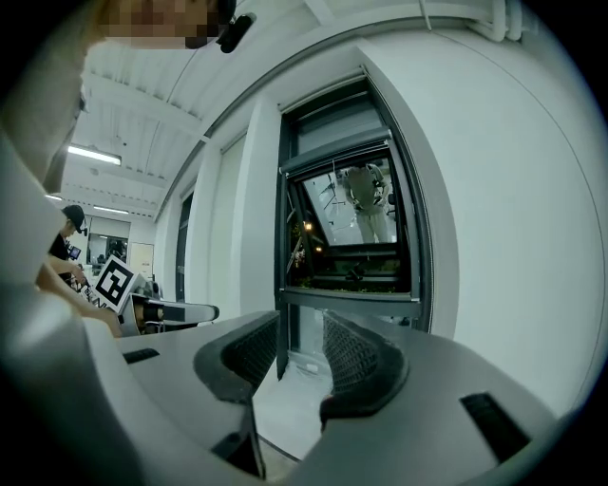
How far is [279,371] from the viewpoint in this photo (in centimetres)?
74.2

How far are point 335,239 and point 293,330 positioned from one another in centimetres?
83.7

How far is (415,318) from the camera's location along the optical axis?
471 millimetres

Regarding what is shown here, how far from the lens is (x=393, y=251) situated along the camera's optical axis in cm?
106.4

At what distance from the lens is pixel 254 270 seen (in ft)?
2.30

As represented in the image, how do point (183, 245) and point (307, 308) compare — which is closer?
point (307, 308)

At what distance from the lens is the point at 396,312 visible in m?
0.51

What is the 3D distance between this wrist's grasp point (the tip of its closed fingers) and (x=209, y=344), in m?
0.07

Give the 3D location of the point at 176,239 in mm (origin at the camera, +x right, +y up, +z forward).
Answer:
(-2412, 0, 2293)

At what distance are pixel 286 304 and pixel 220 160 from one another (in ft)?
5.61

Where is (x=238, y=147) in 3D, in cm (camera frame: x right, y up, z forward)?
(-61.7, 93.0, 124.3)

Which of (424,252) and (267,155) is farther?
(267,155)

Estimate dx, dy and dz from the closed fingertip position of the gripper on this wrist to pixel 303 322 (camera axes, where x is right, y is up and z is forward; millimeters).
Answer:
(32, -563, 878)

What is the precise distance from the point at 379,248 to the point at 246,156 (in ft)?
3.91

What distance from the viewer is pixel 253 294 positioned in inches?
26.76

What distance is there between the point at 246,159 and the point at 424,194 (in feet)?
2.92

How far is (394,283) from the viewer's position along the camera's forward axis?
31.03 inches

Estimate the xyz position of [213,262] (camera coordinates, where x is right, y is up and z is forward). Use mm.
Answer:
(-794, -209, 1193)

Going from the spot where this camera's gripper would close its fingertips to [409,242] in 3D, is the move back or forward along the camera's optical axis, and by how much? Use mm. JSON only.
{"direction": "forward", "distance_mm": 399}

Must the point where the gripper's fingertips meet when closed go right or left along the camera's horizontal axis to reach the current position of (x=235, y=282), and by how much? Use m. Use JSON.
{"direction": "left", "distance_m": 0.305}

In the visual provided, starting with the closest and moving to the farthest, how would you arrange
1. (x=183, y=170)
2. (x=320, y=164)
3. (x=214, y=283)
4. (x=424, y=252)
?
(x=424, y=252) < (x=320, y=164) < (x=214, y=283) < (x=183, y=170)

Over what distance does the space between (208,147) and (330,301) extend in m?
1.97

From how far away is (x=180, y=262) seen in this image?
6.816 ft

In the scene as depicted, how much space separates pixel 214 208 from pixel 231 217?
1.410ft

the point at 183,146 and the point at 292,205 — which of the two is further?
the point at 183,146

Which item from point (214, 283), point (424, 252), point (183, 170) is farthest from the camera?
point (183, 170)

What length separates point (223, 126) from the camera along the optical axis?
1.20 meters
